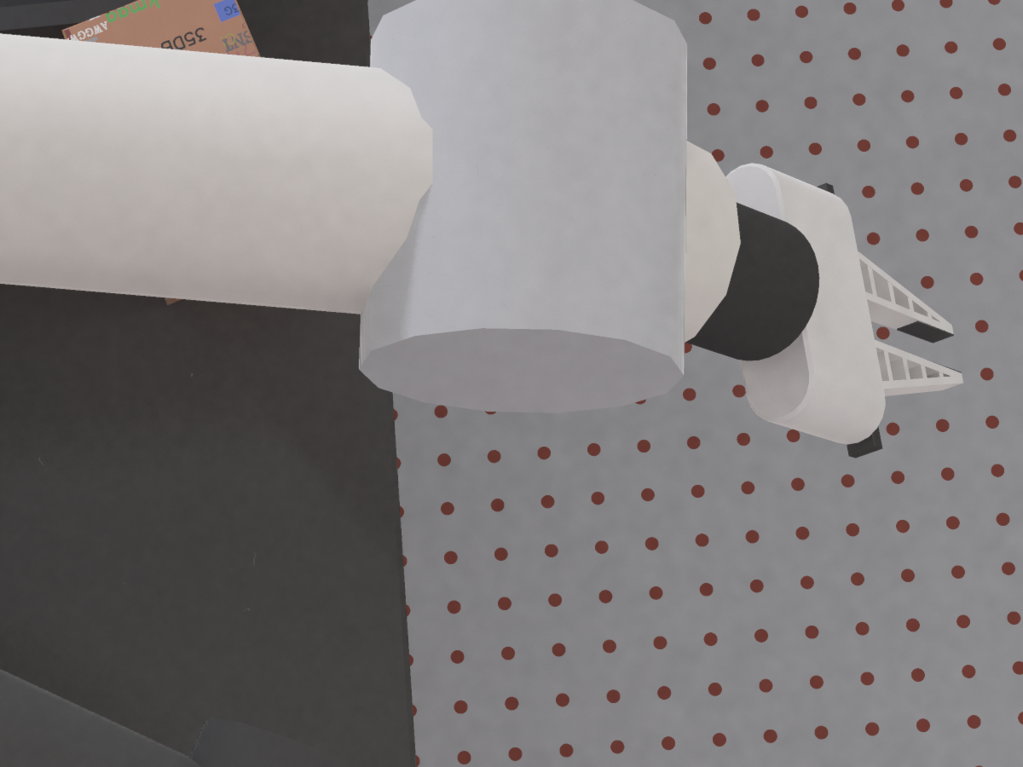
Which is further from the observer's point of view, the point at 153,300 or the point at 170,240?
the point at 153,300

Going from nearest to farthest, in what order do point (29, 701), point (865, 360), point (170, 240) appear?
point (29, 701)
point (170, 240)
point (865, 360)

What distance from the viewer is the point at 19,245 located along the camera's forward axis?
1.137 m

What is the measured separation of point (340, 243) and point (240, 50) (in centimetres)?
29.8

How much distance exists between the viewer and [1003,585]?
2.460 m

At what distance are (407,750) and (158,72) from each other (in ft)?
1.573

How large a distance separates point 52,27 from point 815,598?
1.089 meters

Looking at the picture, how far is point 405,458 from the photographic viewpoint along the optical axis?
2.485m

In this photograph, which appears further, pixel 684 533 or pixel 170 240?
pixel 684 533

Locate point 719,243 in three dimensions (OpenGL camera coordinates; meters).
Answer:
(0.072, 0.049, -1.200)

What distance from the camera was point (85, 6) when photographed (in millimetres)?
1499

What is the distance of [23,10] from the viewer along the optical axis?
1.499 metres

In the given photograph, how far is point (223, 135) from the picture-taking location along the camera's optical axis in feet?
3.715

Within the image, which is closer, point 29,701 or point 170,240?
point 29,701

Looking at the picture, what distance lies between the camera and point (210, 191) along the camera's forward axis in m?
1.131

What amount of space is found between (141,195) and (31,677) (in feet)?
1.532

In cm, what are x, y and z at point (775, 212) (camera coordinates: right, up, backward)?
(9.9, 6.4, -129.9)

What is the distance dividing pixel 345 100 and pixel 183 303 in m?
0.458

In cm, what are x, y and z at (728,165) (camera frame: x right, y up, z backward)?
(16.0, 16.1, -254.2)

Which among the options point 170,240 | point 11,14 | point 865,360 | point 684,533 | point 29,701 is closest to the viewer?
point 29,701

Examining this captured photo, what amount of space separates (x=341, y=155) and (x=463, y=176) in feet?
0.135

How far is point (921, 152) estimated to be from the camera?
254.5 cm

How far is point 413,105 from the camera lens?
1147mm
